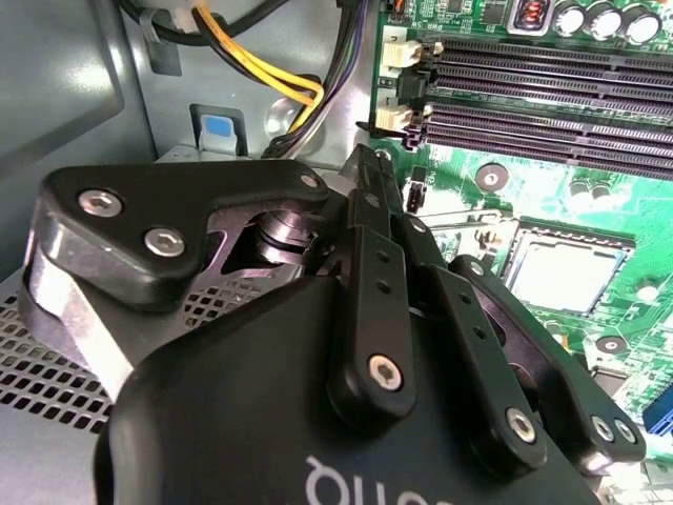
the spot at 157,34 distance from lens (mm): 166
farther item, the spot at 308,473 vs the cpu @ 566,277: cpu @ 566,277
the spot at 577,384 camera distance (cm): 9.7
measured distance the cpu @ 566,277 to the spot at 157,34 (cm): 19.4
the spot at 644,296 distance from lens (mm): 172
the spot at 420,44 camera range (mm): 126
